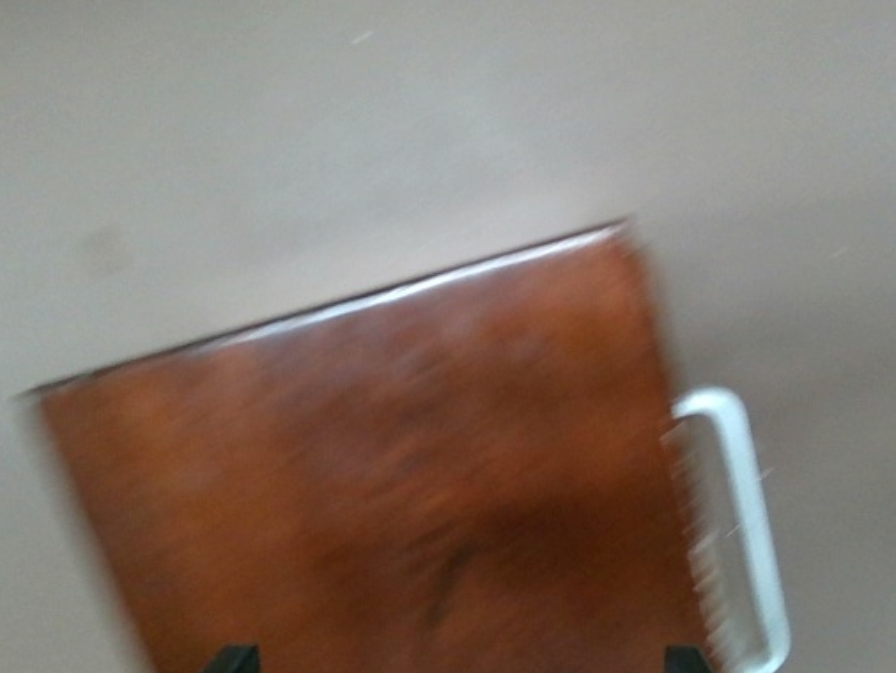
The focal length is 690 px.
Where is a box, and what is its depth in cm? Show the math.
Position in the image: (413, 553)
Edge pixels: (145, 657), (690, 503)
Size in pixels = √((690 − 145)² + (657 − 503)²) = 566 px
Actual size ≈ 25.0 cm
Depth = focal length × actual size / size in pixels = 690 × 25.0 / 566 = 30.5 cm
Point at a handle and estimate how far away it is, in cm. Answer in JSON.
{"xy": [741, 521], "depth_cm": 51.7}
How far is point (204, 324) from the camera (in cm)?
48.1
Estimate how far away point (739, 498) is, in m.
0.513
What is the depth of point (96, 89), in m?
0.448
